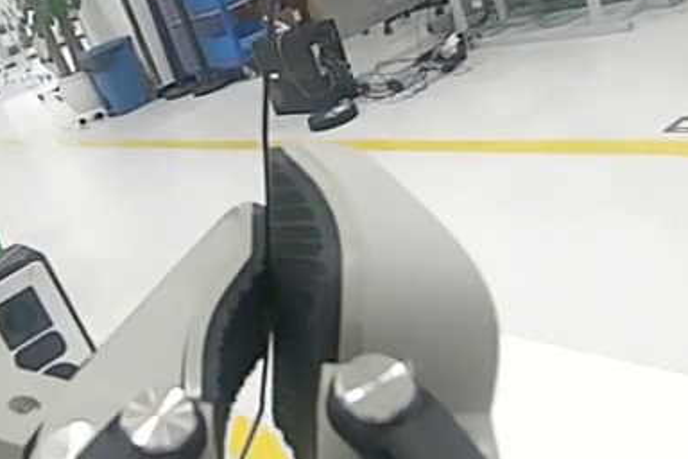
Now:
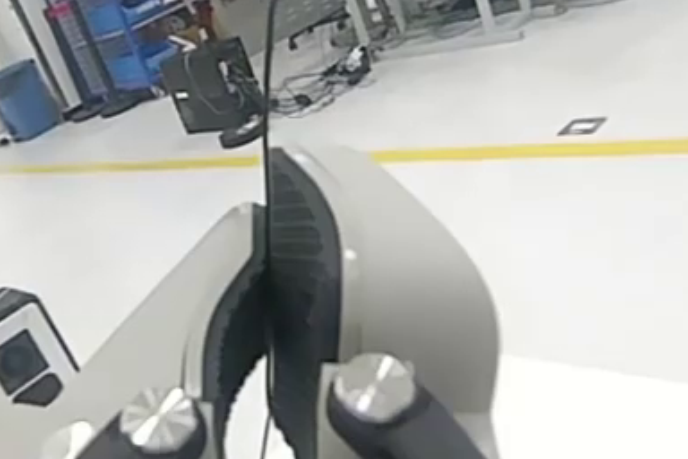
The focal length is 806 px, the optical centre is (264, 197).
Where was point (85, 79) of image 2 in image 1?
[179, 57]
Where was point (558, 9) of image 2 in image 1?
[673, 0]
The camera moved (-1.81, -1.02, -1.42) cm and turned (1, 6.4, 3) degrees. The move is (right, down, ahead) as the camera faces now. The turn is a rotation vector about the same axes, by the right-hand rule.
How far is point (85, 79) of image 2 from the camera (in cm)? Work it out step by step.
Same point in image 1: (179, 57)
Lens distortion: small
With the camera's turn undone = (179, 57) rotated by (-1, -6.4, -3) degrees = (80, 76)
Shift in x = 80 - 85 = -5 px, too small to triangulate
Estimated depth ≈ 494.2 cm
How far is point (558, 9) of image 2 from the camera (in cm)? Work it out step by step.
Same point in image 1: (673, 0)
Lens distortion: small
With the camera's turn undone = (673, 0) rotated by (-1, -6.4, -3) degrees = (554, 6)
Shift in x = 554 - 558 = -4 px, too small to triangulate
Estimated depth ≈ 377.2 cm
